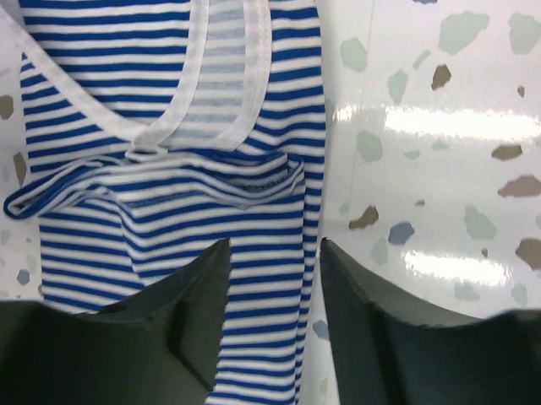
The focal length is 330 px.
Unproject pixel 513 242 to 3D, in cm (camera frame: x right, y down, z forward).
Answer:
(13.0, 1.9, 18.0)

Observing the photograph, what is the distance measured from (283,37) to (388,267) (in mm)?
143

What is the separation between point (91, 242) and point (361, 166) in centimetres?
18.3

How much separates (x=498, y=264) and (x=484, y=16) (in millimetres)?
130

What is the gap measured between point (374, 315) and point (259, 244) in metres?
0.134

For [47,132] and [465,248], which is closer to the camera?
[465,248]

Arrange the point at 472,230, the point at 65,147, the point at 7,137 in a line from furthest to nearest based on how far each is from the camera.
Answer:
the point at 7,137 > the point at 65,147 > the point at 472,230

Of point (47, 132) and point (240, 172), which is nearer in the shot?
point (240, 172)

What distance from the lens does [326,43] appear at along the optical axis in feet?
0.592

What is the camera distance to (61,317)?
0.039m

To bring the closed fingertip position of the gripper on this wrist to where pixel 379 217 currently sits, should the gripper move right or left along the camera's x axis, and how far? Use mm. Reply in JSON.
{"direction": "right", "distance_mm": 61}

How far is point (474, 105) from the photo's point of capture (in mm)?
171

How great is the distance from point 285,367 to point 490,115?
187 mm

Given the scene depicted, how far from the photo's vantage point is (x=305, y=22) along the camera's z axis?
17.3cm

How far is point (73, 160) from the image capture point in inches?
8.59

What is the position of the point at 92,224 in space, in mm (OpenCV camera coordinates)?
(-122, 11, 217)

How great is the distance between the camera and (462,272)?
190 mm

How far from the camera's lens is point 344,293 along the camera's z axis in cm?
9.5

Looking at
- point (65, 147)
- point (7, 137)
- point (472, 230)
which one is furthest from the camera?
point (7, 137)

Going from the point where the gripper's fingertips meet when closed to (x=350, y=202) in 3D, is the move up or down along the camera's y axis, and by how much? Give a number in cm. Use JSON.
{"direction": "up", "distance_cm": 2.1}

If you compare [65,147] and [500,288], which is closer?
[500,288]

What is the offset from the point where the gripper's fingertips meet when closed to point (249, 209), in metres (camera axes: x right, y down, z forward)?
(-0.015, -0.017, 0.047)

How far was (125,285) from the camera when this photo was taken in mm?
225

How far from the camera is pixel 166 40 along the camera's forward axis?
0.652 ft

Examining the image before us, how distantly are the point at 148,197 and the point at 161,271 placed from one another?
0.049 meters

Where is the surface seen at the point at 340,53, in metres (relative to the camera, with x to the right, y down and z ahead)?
(0.034, -0.084, 0.180)

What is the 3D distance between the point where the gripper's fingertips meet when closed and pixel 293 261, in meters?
0.052
